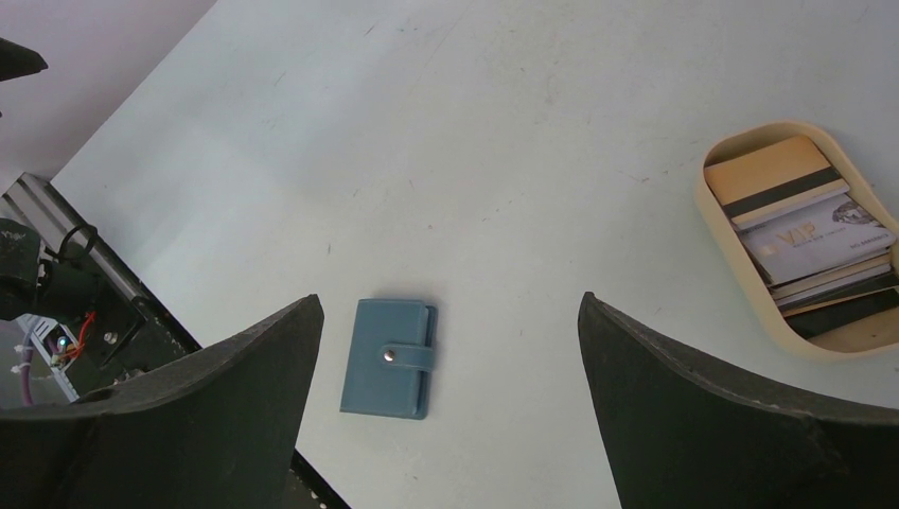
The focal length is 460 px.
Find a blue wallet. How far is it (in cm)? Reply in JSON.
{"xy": [391, 352], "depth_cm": 40.7}
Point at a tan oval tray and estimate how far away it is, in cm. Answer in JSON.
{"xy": [869, 336], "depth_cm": 33.0}
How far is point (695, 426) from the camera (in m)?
0.078
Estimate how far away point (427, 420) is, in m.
0.402
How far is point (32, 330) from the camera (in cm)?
57.5
